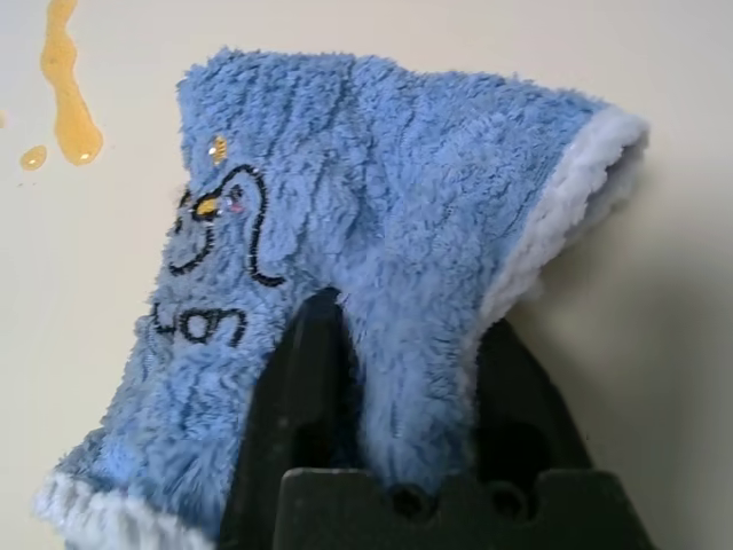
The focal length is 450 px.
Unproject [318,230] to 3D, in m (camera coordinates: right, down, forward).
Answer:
(-0.010, -0.010, 0.108)

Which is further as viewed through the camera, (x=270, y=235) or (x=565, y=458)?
(x=270, y=235)

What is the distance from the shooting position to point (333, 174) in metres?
0.11

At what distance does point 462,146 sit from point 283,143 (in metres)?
0.04

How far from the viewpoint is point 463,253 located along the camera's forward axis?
0.300 ft

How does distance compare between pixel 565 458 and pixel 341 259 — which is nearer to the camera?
pixel 565 458

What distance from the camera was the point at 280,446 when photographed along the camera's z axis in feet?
0.24

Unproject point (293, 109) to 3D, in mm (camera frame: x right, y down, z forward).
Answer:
(-17, -43, 117)

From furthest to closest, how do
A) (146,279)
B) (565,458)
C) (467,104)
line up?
(146,279) > (467,104) > (565,458)

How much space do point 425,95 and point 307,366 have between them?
0.07m

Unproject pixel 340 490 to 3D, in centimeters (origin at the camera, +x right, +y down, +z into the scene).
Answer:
(-0.3, 2.8, 5.9)

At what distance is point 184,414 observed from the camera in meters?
0.10

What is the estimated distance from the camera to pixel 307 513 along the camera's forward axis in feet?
0.18

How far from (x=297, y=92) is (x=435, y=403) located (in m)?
0.09

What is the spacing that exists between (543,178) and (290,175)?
0.194ft

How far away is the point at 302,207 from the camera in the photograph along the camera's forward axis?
0.359ft

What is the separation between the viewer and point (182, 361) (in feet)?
0.34

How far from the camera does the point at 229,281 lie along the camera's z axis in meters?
0.11

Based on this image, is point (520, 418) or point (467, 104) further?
point (467, 104)

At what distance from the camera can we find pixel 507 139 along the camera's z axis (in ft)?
0.32

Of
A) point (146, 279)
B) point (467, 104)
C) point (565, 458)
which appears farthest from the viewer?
point (146, 279)

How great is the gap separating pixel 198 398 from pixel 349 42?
126 millimetres
